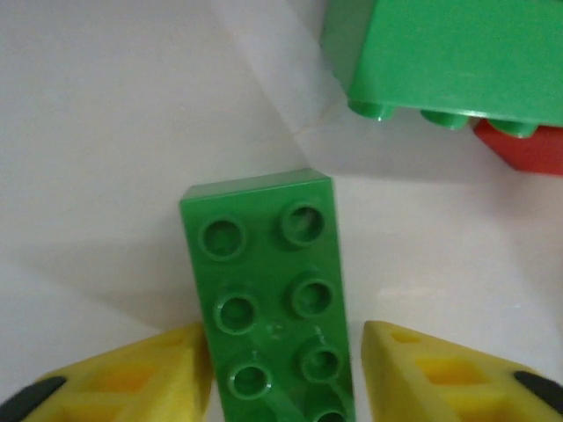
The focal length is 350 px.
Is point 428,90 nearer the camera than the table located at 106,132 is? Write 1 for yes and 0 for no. 1
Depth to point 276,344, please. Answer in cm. Approximately 7.6 centimeters.
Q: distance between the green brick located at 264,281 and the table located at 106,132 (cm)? About 5.0 centimeters, straight-line.
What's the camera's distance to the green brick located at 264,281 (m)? Close to 0.072 meters.
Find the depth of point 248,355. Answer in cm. It's about 7.5 centimeters away.
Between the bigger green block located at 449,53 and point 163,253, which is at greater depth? Farther: point 163,253
